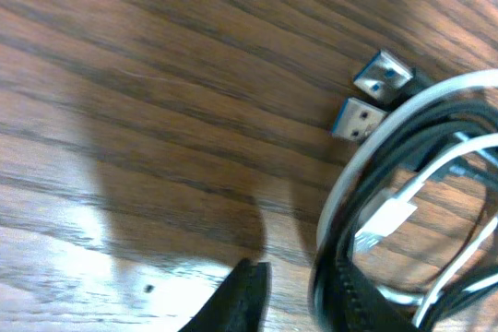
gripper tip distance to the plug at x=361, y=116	5.5 centimetres.
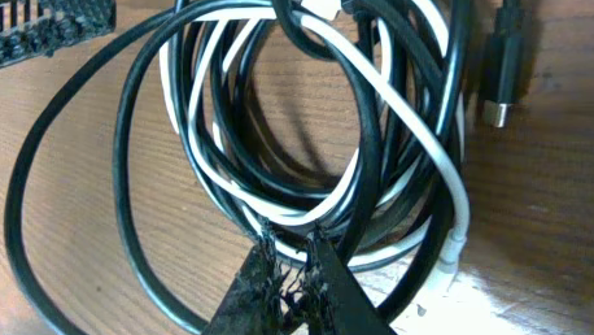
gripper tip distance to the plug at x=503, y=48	8.3 centimetres.
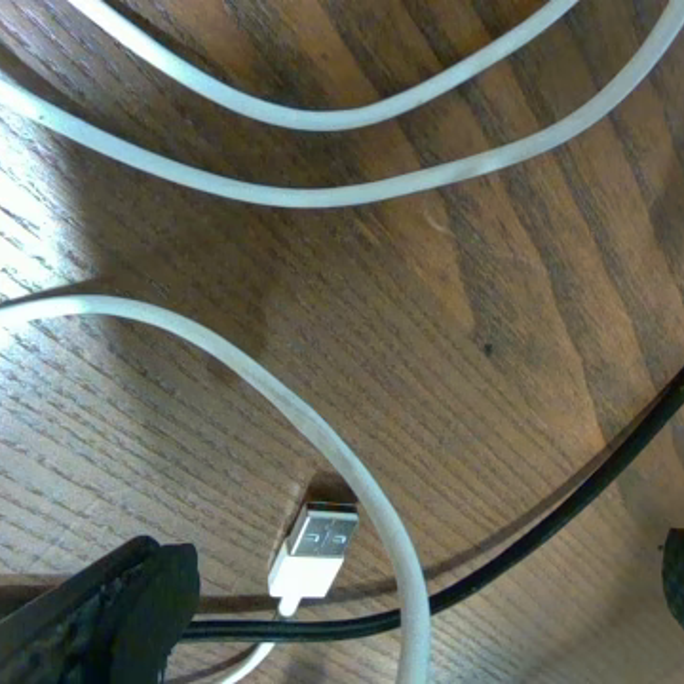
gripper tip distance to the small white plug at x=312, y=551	5.0 centimetres.
